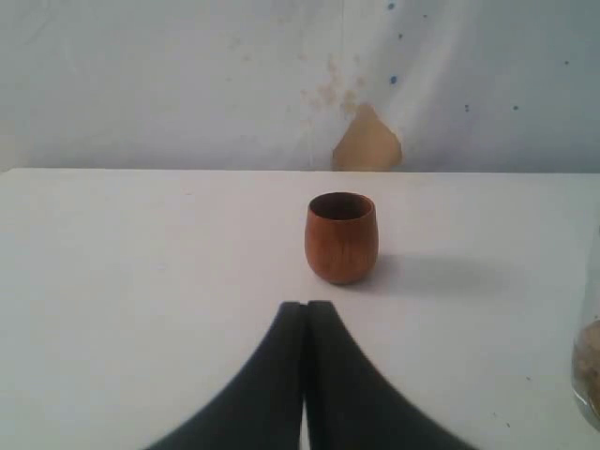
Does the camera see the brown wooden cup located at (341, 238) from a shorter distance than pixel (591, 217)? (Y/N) Y.
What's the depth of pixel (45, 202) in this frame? Around 68.7 cm.
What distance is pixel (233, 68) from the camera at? Maybe 72.6 cm.
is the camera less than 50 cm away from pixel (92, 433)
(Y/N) Y.
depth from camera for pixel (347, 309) Approximately 42.5 cm.
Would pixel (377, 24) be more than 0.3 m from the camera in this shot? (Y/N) Y.
